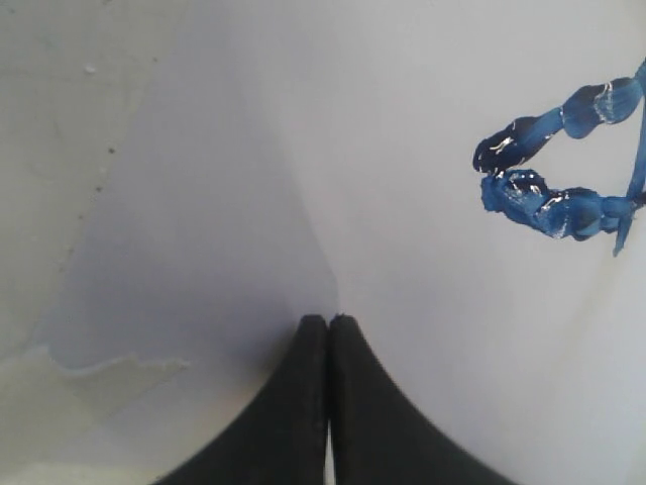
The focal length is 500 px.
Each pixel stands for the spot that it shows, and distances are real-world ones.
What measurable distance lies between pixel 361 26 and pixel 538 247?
0.105 meters

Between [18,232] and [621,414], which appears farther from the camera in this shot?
[621,414]

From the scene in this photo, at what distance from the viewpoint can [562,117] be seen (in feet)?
0.567

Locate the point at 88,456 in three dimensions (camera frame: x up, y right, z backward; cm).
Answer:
(-4.8, -4.7, -10.2)

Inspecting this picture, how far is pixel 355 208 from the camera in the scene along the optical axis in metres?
0.129

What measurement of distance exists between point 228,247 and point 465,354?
9.7 centimetres

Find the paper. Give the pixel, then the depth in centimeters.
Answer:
(404, 153), 13.5 centimeters

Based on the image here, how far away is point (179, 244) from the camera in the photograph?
104 mm

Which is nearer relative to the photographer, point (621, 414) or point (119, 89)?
point (119, 89)

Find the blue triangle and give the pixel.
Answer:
(565,212)

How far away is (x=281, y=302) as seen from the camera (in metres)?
0.121

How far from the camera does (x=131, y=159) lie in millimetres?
96

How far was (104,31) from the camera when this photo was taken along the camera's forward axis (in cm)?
9.0

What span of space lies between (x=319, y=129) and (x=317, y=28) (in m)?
0.023

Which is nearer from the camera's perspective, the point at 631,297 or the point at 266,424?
the point at 266,424

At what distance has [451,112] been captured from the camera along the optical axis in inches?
5.62

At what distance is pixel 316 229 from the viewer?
4.85 inches

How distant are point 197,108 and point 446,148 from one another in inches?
2.94

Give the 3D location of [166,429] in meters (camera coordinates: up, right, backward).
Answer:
(-0.046, -0.034, -0.110)
